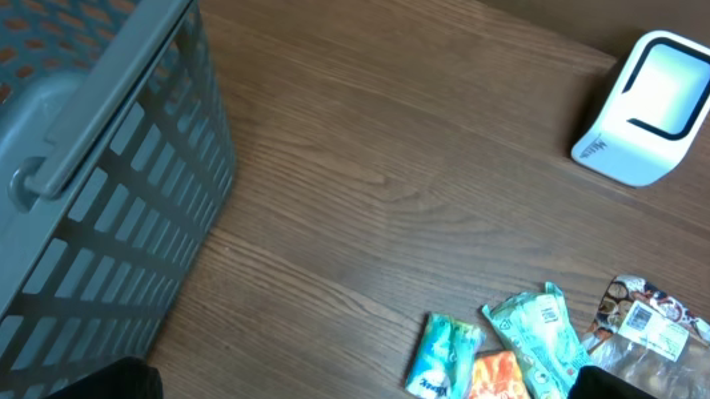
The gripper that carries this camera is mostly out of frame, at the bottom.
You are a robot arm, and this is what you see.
In the wrist view, how should the gripper be shifted to sit in line with the grey slatted basket at (85, 157)?
a. 10.3 cm right; 2.7 cm down
b. 10.3 cm right; 2.7 cm up
c. 10.3 cm left; 2.7 cm up
d. 10.3 cm left; 2.7 cm down
-> c
How far are the gripper fingertips from the white barcode scanner at (633, 145)?
a. 23.6 cm
b. 13.1 cm
c. 42.7 cm
-> c
Distance from the jaw tips to the grey slatted basket at (85, 157) along the approach axis?
a. 8.7 cm
b. 5.3 cm
-> a
